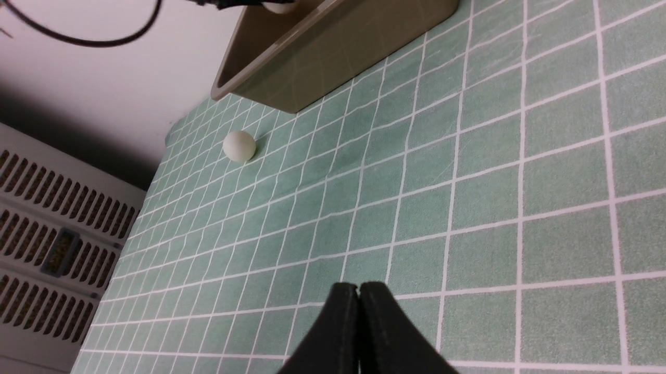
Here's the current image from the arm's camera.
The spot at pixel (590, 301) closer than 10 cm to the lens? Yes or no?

No.

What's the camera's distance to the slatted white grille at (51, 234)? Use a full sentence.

The slatted white grille at (51, 234) appears at a camera distance of 112.1 cm.

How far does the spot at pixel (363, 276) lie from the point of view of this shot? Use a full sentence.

The spot at pixel (363, 276) has a depth from the camera of 36.3 cm.

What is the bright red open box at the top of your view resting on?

The box is brownish, not red; it rests on the green gridded surface.

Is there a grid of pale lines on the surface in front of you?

Yes, pale lines form a grid across the surface.

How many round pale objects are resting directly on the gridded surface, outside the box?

Just one.

